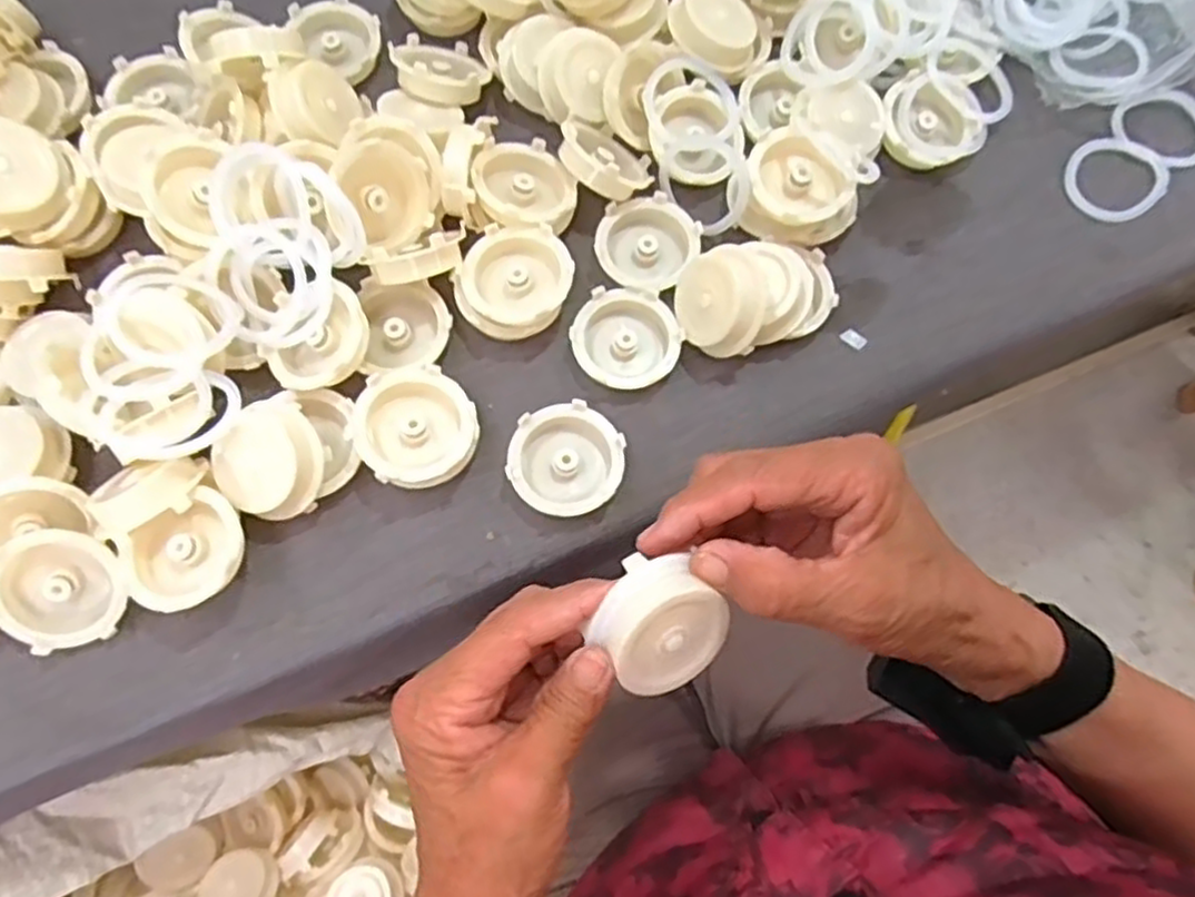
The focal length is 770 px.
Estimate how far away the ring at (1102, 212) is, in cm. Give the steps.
Opposite edges: (1063, 179), (1170, 179)
Physical span ≈ 6.6 cm
Span in the image = 1170 − 1063 = 107 px
Distance = focal length × physical span / span in the image = 770 × 6.6 / 107 = 47.5 cm
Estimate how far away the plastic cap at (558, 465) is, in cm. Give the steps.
Opposite edges: (505, 458), (625, 458)
Physical span ≈ 6.3 cm
Span in the image = 625 − 505 = 120 px
Distance = focal length × physical span / span in the image = 770 × 6.3 / 120 = 40.4 cm
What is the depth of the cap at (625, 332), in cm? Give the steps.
Opposite edges: (569, 338), (682, 338)
Physical span ≈ 6.3 cm
Span in the image = 682 − 569 = 113 px
Distance = focal length × physical span / span in the image = 770 × 6.3 / 113 = 42.9 cm
